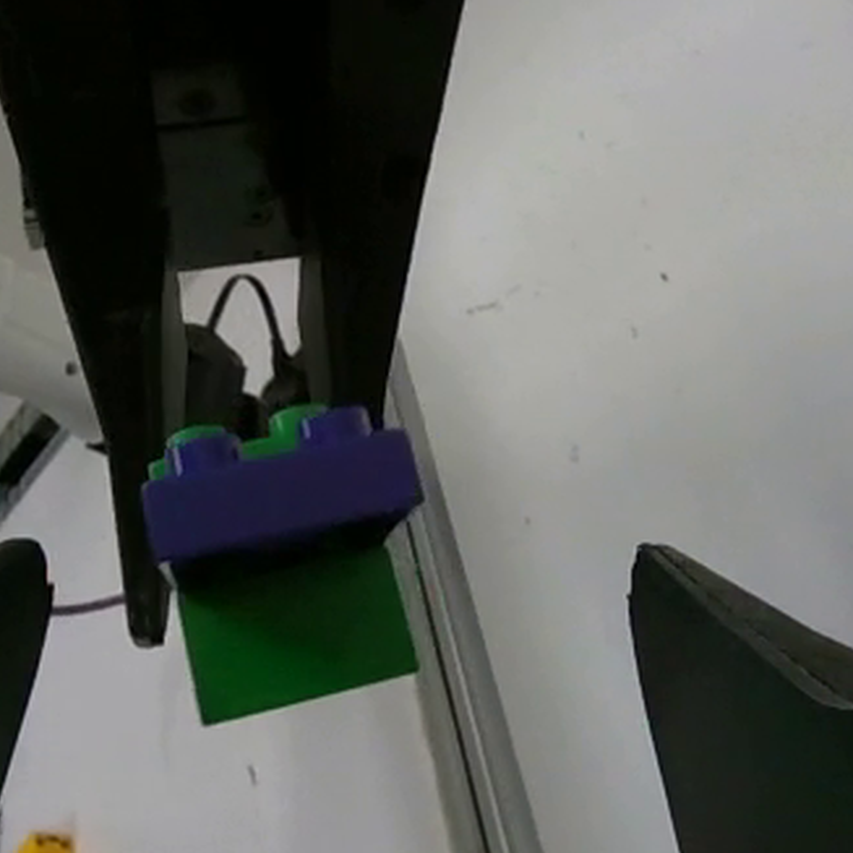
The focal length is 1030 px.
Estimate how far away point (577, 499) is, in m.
0.479
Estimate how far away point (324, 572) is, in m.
0.143
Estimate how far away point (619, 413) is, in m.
0.477
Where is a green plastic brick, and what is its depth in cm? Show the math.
Pixel: (309, 632)
Edge pixels: (190, 661), (402, 607)
Span in the image = sqrt((402 - 190)^2 + (661 - 607)^2) = 219 px
True span: about 3.0 cm
Depth = focal length * true span / span in the image = 1030 * 3.0 / 219 = 14.1 cm
